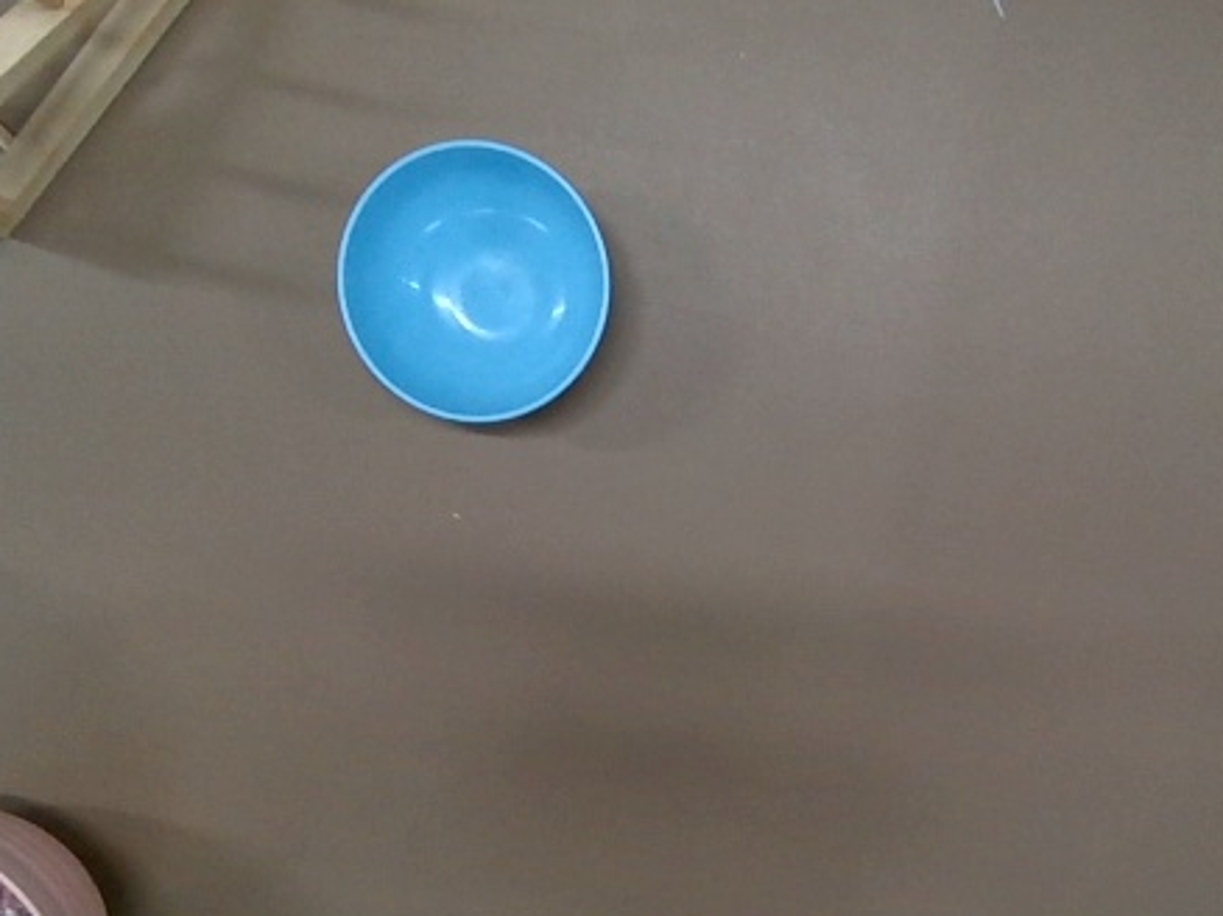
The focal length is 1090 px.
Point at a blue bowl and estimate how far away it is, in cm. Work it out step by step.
Location: (473, 252)
Endpoints: (474, 141), (474, 423)
Size in the image = 423 - 141 = 282 px
True size ≈ 13.7 cm
Distance from the camera = focal length * true size / size in the image = 1090 * 13.7 / 282 = 53.0 cm
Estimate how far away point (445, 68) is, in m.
0.557
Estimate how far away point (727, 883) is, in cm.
62.9
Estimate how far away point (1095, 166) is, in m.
0.554
